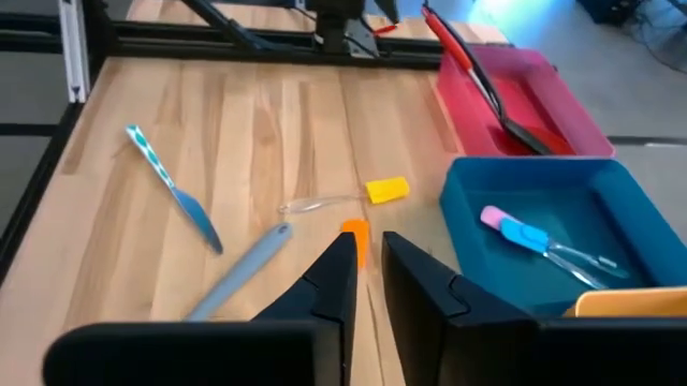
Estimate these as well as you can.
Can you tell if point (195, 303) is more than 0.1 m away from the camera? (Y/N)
Y
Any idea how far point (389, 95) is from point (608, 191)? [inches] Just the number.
13.8
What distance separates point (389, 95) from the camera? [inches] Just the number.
23.3
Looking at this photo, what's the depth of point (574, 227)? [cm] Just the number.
47.3
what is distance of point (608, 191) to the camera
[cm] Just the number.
48.3
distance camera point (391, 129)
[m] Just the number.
0.543
